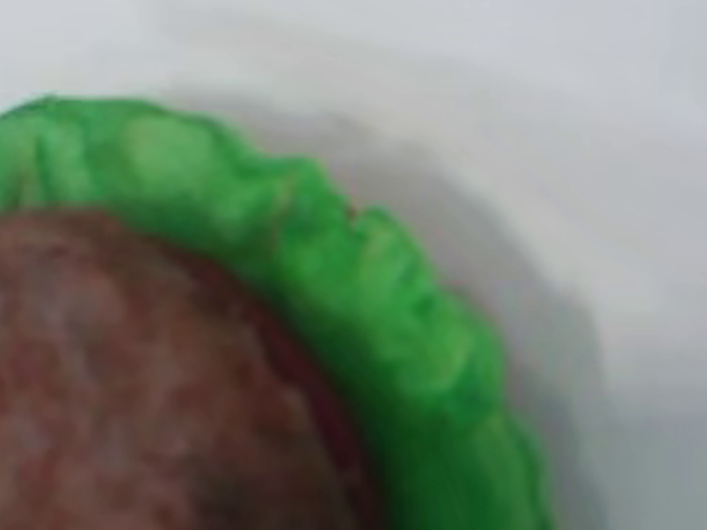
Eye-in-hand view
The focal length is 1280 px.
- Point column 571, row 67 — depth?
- That's 16.8 cm.
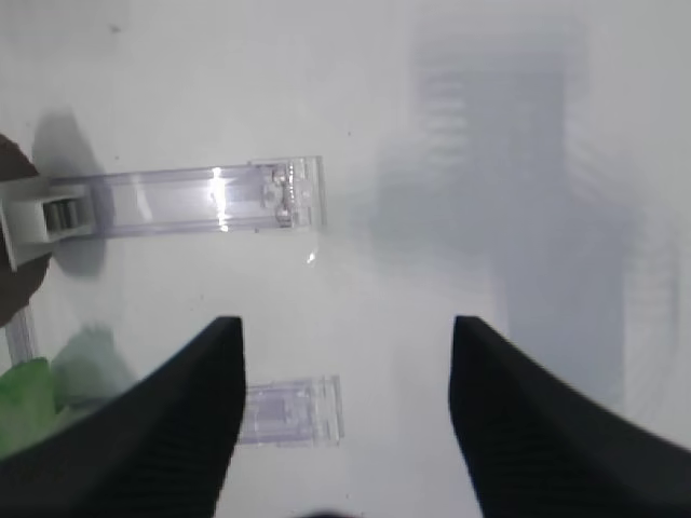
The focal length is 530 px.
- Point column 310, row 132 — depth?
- That's 27.0 cm.
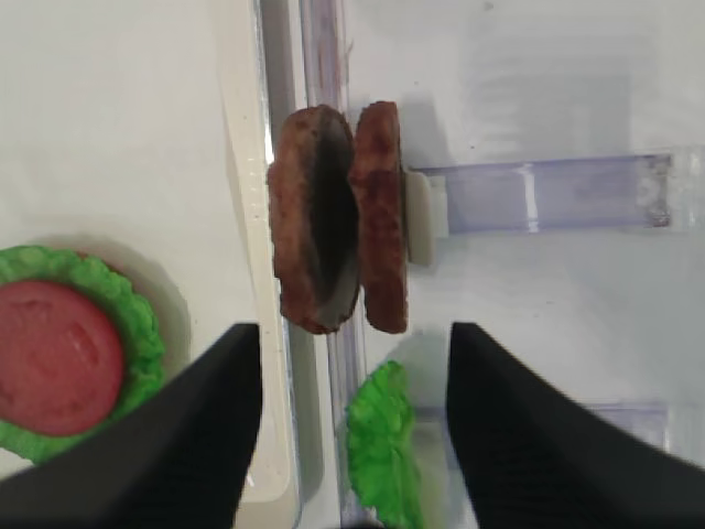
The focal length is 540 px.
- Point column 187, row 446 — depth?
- That's 7.3 cm.
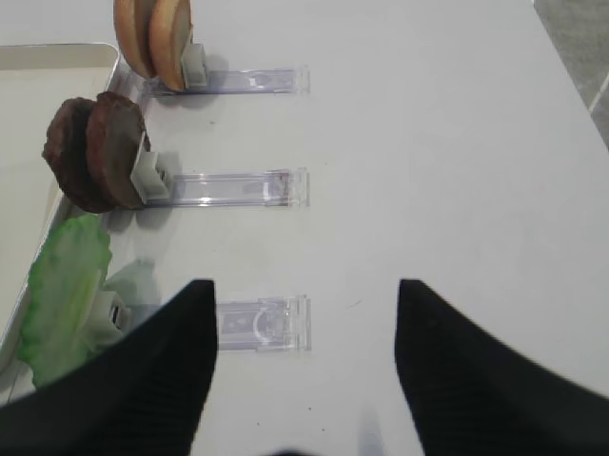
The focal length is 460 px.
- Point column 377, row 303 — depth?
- That's 34.1 cm.
